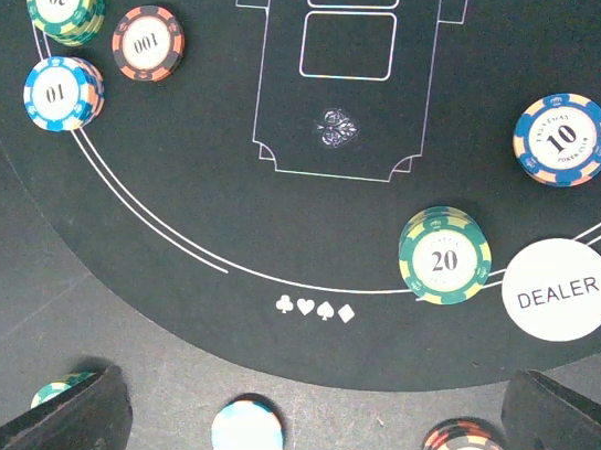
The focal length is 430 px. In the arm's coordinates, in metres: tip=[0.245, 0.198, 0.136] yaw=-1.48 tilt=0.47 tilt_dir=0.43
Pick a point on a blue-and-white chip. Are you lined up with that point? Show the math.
Blue-and-white chip: pixel (248, 432)
Spot straight below the gripper: (357, 307)
Gap right in the image ≈ -0.058 m
Gap up in the image ≈ -0.068 m
Image right, in the arm's axes = (cos(yaw), sin(yaw)) = (cos(-1.48), sin(-1.48)) = (0.091, -0.996)
Image up, in the arm's axes = (-sin(yaw), cos(yaw)) = (0.996, 0.091)
Move = gap right × image right + gap up × image up = -0.058 × (0.091, -0.996) + (-0.068) × (0.996, 0.091) = (-0.073, 0.052) m
Goal = tip + move = (0.245, 0.198) + (-0.073, 0.052) = (0.172, 0.250) m
Length of the move = √((-0.073)² + 0.052²) = 0.090 m
Lined up (within 0.02 m)? 0.090 ≥ 0.02, so no
